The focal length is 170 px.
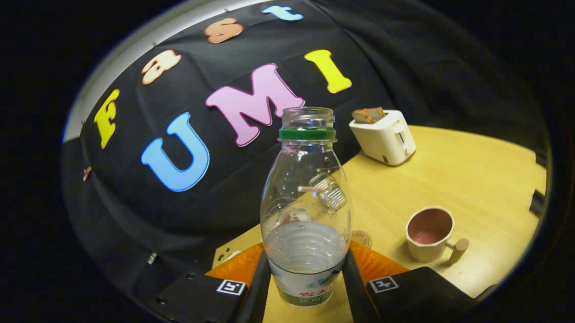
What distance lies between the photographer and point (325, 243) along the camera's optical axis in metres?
0.087

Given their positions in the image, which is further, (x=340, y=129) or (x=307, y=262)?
(x=340, y=129)

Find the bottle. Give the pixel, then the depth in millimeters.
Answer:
(306, 208), 88 millimeters

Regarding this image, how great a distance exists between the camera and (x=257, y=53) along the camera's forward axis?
0.656m

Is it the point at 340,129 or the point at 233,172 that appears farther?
the point at 340,129

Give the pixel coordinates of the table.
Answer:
[462,172]

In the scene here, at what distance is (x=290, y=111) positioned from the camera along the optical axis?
9.1 centimetres

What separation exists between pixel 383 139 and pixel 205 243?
0.918m

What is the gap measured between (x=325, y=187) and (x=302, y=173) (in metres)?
0.016

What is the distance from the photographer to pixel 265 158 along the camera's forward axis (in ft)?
2.275

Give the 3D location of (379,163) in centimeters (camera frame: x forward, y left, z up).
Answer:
(56.1, -33.9, -0.5)

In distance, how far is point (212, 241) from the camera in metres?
0.681

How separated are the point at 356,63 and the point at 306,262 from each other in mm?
1105

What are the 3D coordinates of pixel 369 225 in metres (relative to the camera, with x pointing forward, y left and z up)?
(0.346, -0.198, -0.178)

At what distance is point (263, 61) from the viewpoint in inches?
26.22

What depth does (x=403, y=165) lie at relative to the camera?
45.9 centimetres

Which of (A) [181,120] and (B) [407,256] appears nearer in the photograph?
(B) [407,256]

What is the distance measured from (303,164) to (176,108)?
0.773 meters

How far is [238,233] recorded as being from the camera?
699 mm
